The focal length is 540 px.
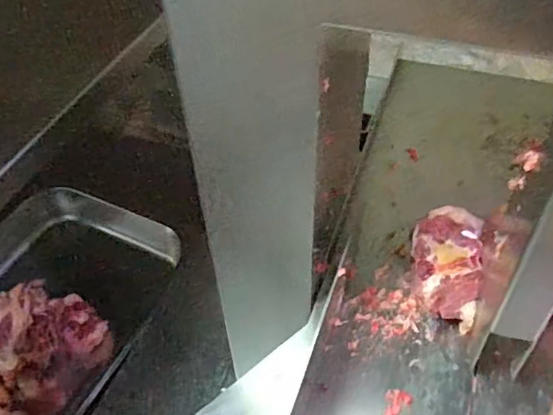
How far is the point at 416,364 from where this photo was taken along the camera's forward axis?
12.88 inches

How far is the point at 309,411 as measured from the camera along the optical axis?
30.9cm

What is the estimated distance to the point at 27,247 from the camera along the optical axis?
848 millimetres

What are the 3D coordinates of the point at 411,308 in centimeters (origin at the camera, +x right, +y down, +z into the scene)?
(8.7, 6.5, 35.1)

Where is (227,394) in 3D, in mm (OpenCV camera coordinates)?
(-28, 109, 316)

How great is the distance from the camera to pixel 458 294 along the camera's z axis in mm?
333

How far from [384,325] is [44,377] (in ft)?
1.741

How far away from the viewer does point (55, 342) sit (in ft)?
2.392

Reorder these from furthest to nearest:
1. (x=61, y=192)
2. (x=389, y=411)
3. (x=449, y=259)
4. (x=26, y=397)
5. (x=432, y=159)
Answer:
(x=61, y=192), (x=26, y=397), (x=432, y=159), (x=449, y=259), (x=389, y=411)

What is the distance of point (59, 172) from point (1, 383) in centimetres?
32.9

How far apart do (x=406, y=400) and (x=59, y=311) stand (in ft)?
1.852

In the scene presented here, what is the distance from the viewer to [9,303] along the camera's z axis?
687mm

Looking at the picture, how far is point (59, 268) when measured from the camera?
2.887ft

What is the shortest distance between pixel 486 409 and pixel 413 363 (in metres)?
0.046

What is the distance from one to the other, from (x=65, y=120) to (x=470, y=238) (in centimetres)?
69.9

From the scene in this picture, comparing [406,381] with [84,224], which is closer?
[406,381]

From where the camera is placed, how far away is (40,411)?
2.183ft

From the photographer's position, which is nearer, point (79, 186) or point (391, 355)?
point (391, 355)

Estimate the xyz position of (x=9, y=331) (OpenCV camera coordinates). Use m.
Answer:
(-0.336, 0.156, 0.682)

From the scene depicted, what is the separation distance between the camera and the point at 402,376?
1.059 ft

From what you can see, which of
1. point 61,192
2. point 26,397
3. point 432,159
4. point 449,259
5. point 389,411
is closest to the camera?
point 389,411

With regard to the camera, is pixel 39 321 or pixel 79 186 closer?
pixel 39 321

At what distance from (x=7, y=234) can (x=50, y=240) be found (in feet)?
0.216
